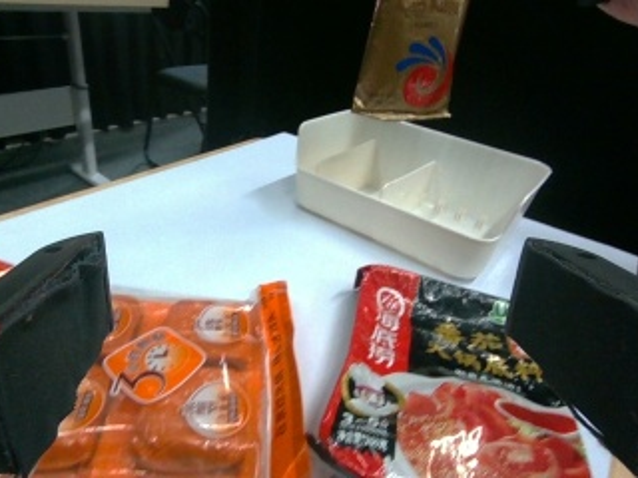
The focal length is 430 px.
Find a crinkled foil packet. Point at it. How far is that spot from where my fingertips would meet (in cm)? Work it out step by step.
Where the fingertips would meet: pixel (306, 268), depth ≈ 11.4 cm
Crinkled foil packet: pixel (401, 92), depth ≈ 42.4 cm
Ahead = object depth − fingertip depth = 42.4 − 11.4 = 31.0 cm
Right of the fingertips ≈ 12.0 cm
Down from the fingertips ≈ -15.2 cm
Total distance = √(ahead² + right² + down²) = √(31.0² + 12.0² + (-15.2)²) = 36.6 cm
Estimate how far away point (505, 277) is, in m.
0.419
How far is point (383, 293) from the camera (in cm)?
34.4
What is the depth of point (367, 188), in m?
0.550
